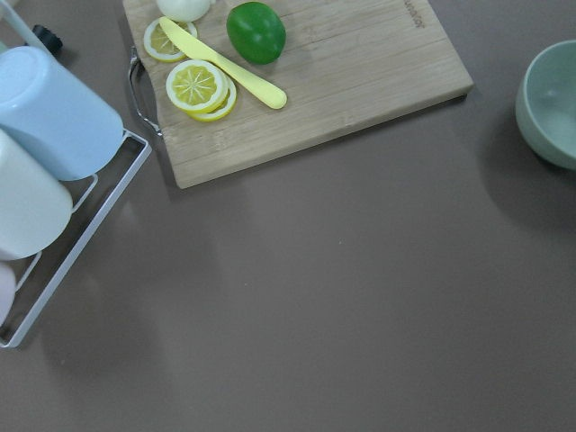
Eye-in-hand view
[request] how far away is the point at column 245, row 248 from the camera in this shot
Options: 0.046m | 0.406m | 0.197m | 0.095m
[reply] 0.406m
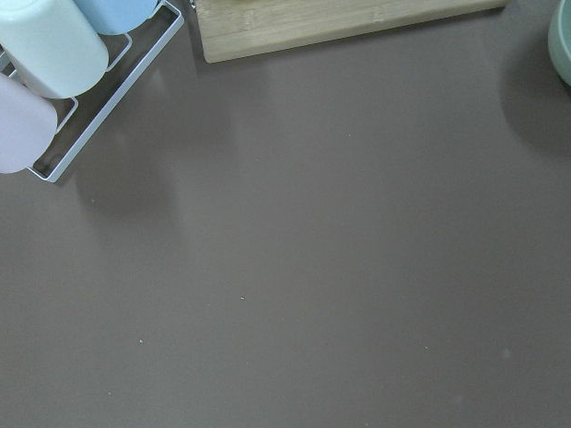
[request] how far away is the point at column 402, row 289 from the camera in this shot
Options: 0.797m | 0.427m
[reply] 0.427m
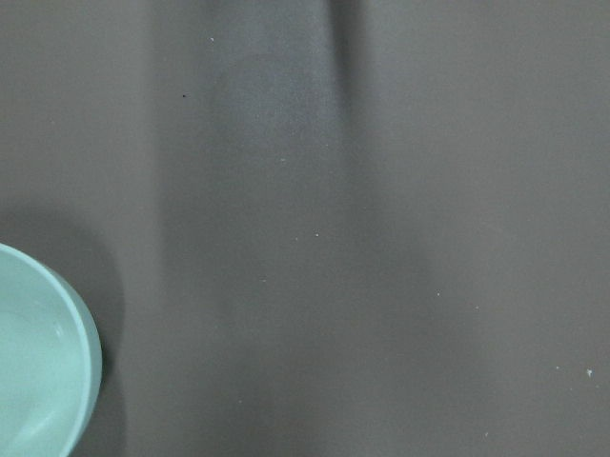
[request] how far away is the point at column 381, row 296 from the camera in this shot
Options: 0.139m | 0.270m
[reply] 0.270m
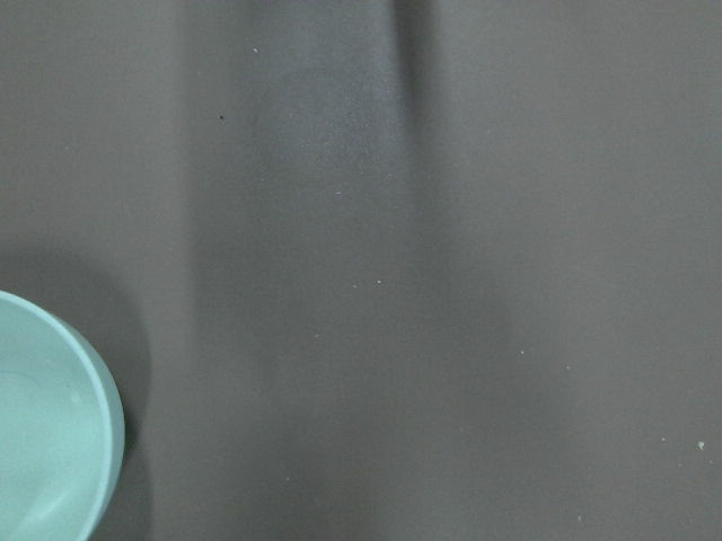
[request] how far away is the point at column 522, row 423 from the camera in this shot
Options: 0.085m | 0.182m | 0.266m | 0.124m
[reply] 0.266m
